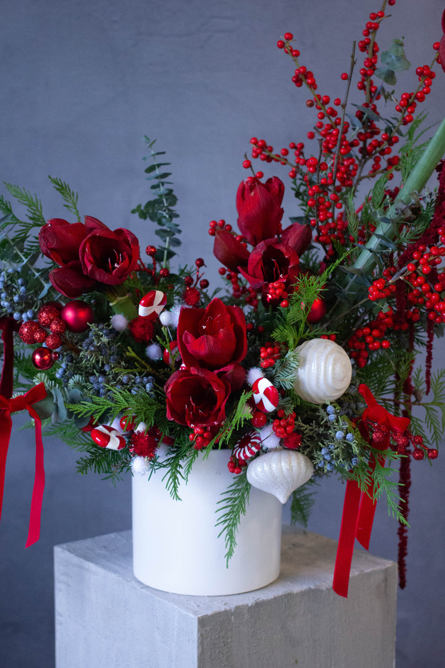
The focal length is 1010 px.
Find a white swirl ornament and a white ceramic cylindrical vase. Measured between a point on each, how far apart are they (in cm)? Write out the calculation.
White swirl ornament: pixel (280, 472), depth ≈ 102.6 cm
White ceramic cylindrical vase: pixel (195, 533), depth ≈ 109.4 cm
Gap across the image ≈ 11.6 cm
Depth gap = 109.4 - 102.6 = 6.8 cm
Straight-line distance = √(gap across the image² + depth gap²) = √(11.6² + 6.8²) = 13.4 cm
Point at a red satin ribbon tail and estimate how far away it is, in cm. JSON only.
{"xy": [36, 488], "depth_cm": 110.5}
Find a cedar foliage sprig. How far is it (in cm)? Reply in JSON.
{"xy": [233, 511], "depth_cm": 107.8}
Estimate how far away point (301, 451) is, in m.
1.061
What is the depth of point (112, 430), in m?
1.051
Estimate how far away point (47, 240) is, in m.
1.027
